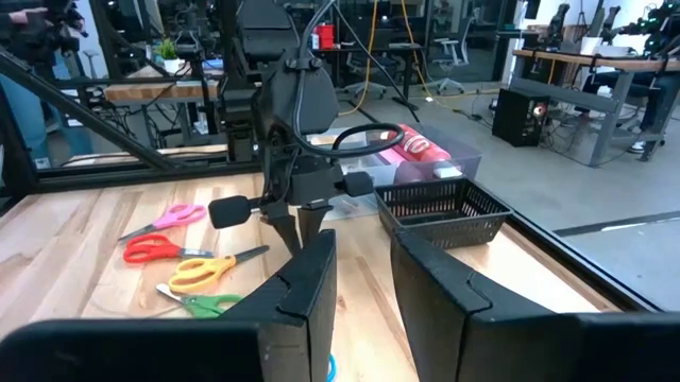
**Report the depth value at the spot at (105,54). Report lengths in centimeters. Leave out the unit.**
153.2

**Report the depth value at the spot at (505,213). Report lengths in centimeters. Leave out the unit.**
42.8

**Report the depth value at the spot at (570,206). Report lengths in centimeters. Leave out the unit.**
237.1

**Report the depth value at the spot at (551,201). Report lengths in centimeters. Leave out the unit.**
243.5

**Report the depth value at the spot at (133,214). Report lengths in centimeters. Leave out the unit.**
52.4

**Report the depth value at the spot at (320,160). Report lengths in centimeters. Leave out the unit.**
35.3

